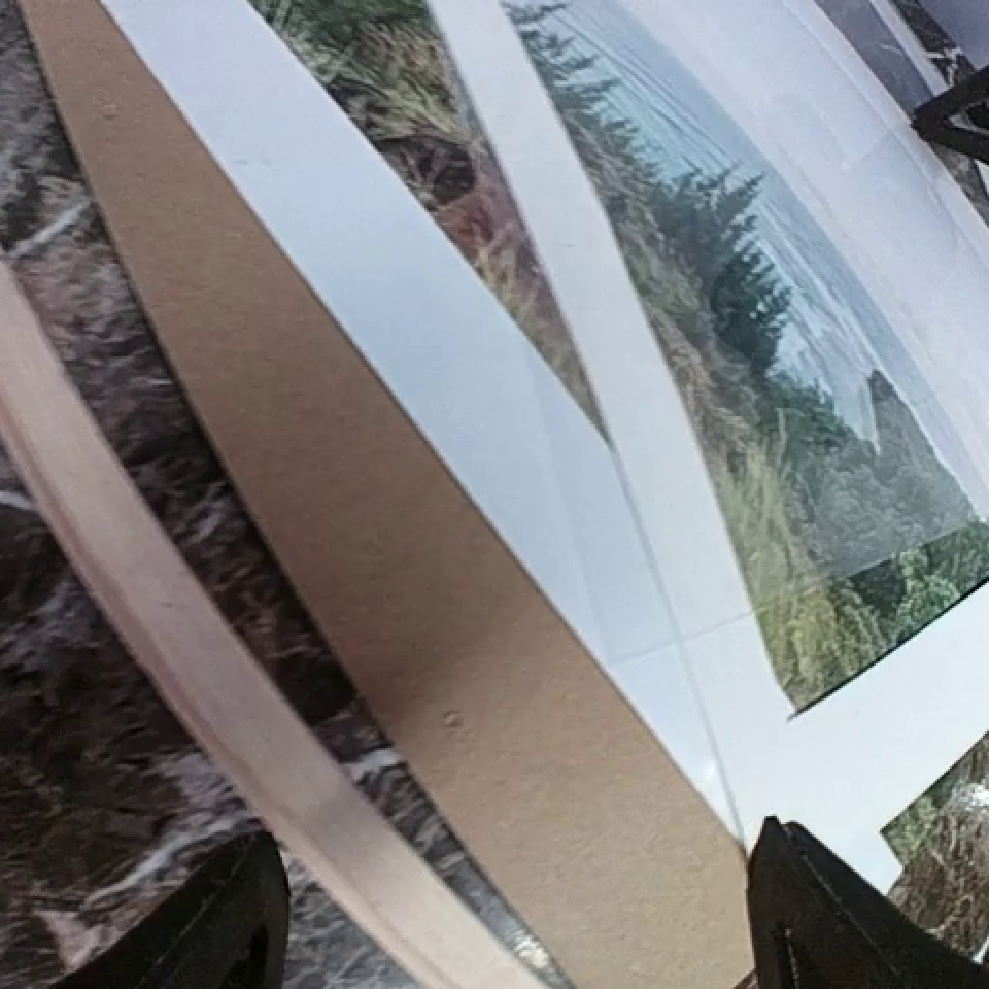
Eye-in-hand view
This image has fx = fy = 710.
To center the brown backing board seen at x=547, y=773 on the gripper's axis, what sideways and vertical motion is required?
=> 0.7 cm to the right / 3.7 cm down.
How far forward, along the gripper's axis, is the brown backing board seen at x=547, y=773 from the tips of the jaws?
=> About 5.5 cm.
